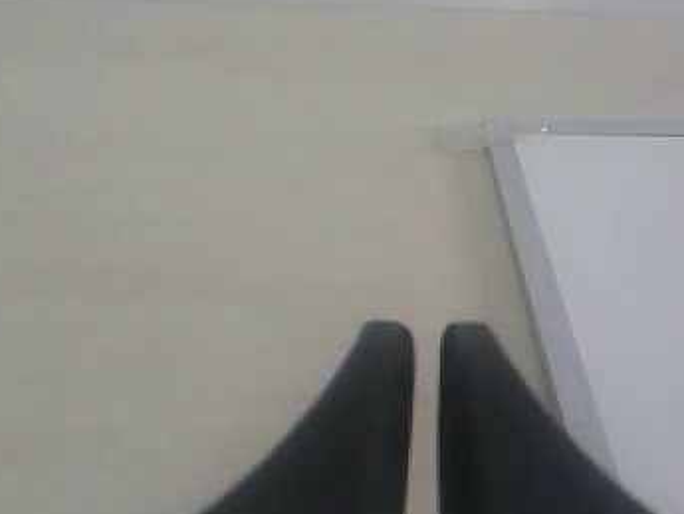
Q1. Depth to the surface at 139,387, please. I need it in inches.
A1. about 15.1in

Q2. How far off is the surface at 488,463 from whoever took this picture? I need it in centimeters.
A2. about 8.5cm

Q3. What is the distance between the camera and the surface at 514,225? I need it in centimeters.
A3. about 44.0cm

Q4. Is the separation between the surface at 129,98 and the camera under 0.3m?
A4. no

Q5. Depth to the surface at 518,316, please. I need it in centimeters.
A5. about 40.4cm

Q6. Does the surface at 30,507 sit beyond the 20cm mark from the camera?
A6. yes

